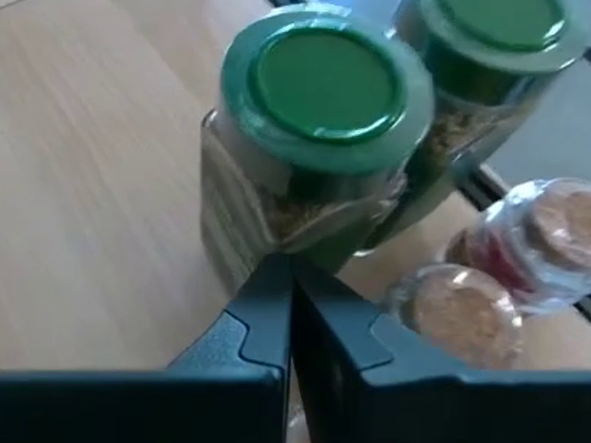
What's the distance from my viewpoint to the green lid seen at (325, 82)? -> 9.7 cm
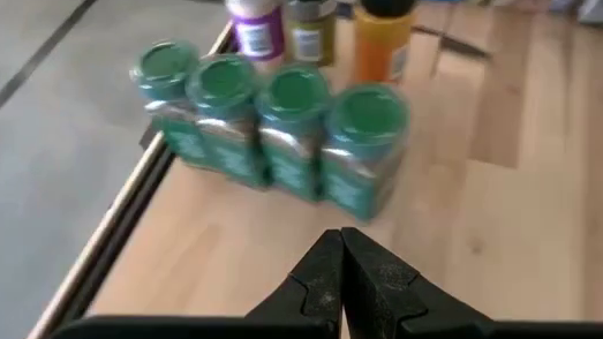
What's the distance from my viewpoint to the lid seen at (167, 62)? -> 24.0 cm
